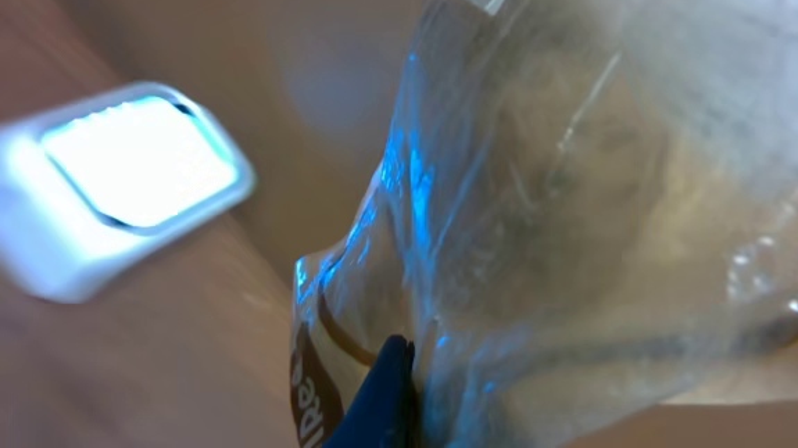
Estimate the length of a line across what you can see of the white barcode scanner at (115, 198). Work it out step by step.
Real size ≈ 10.4 cm
Edges: (59, 109), (150, 253)
Size in the image = √((150 − 59)² + (253 − 109)²) = 170 px
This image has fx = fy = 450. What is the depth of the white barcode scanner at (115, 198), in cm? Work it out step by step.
Depth = focal length × real size ÷ size in the image = 450 × 10.4 ÷ 170 = 27.5 cm
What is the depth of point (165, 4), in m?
0.370
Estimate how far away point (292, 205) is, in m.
0.396
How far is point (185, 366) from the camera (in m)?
0.311
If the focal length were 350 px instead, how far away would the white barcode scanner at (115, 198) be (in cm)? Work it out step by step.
Depth = focal length × real size ÷ size in the image = 350 × 10.4 ÷ 170 = 21.4 cm
